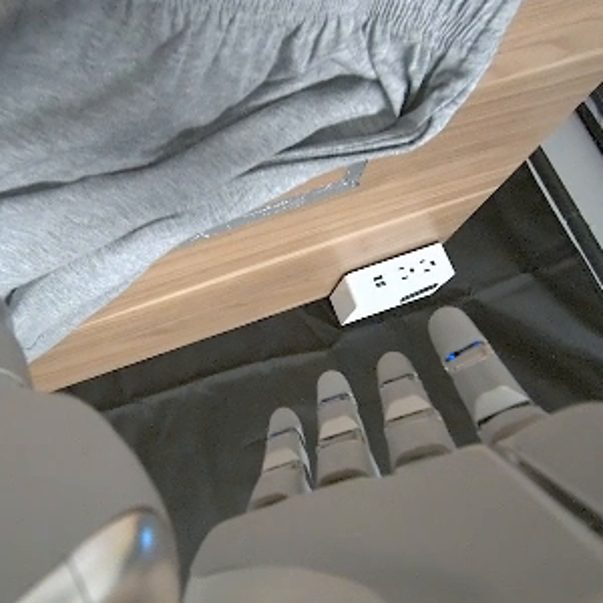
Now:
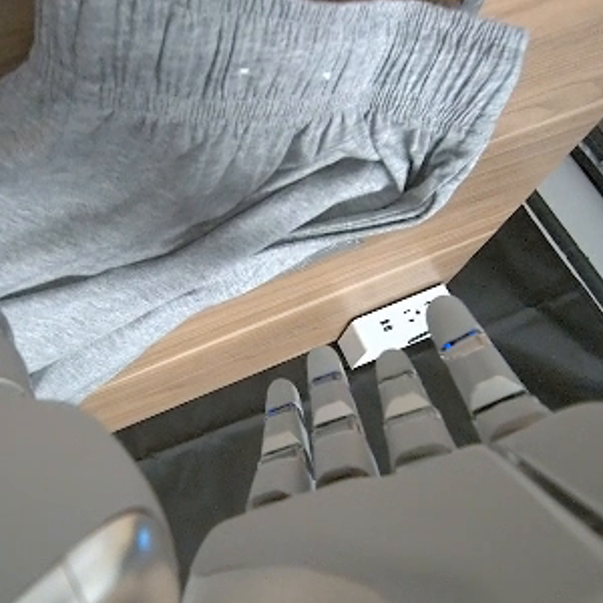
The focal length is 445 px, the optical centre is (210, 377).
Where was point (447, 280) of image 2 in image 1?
[444, 239]
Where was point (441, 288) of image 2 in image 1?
[437, 247]
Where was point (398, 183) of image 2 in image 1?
[394, 107]
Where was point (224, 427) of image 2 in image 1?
[211, 375]
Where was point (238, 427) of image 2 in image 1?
[225, 376]
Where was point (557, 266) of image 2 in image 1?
[556, 232]
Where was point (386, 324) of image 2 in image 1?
[380, 280]
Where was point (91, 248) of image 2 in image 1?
[63, 145]
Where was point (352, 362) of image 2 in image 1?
[344, 318]
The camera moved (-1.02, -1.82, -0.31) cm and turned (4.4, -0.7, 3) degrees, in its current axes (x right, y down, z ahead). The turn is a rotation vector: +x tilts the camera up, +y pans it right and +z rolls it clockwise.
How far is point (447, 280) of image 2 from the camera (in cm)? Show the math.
Same point in image 1: (444, 239)
Lens distortion: small, but non-square pixels can throw off triangulation
Depth by eye ≈ 61.2 cm
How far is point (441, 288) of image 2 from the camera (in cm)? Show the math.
Same point in image 1: (437, 247)
Lens distortion: small, but non-square pixels can throw off triangulation
Depth by eye ≈ 61.3 cm
